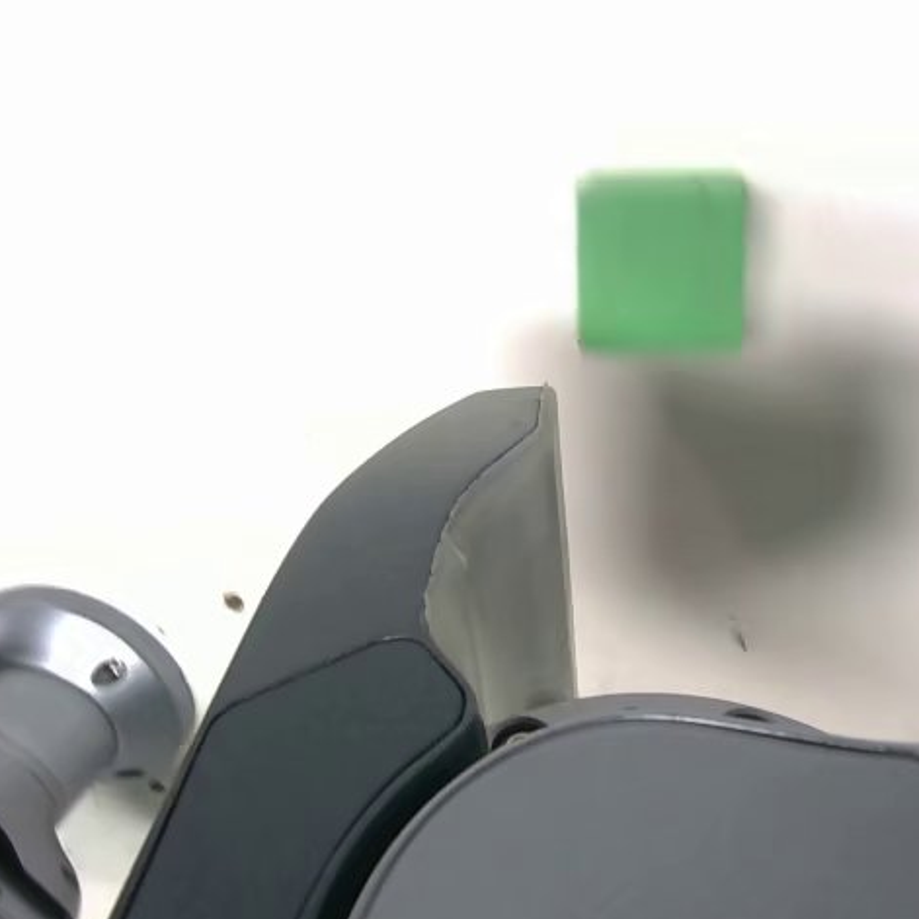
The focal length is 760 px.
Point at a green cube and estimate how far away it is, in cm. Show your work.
Location: (660, 240)
Edge pixels: (578, 262), (744, 262)
Span in the image = 744 − 578 = 166 px
Actual span ≈ 3.9 cm
Depth = focal length × actual span / span in the image = 760 × 3.9 / 166 = 17.9 cm
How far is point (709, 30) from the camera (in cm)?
19.2
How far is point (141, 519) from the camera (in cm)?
29.2
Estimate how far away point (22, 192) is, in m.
0.24
